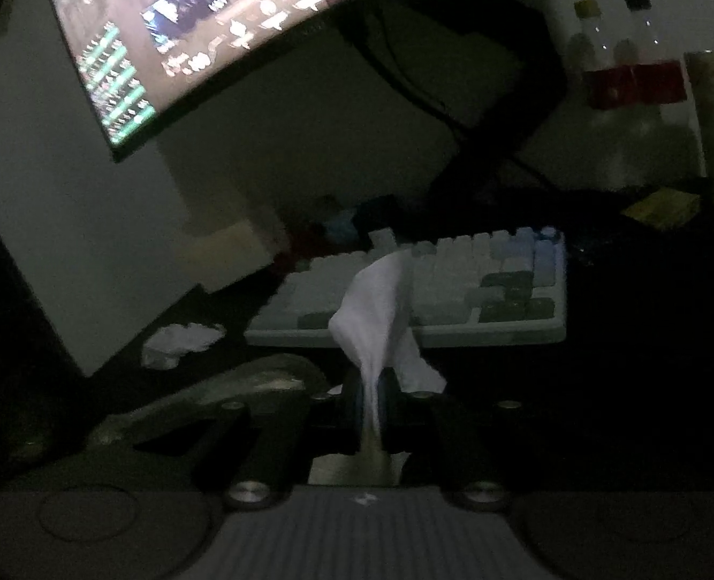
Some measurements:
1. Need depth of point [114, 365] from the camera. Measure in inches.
20.4
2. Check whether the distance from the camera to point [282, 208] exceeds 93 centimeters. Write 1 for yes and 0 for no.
0
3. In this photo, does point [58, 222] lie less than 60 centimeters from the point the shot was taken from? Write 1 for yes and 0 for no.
0
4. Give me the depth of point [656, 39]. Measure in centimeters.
27.1
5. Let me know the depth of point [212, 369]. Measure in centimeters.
40.3
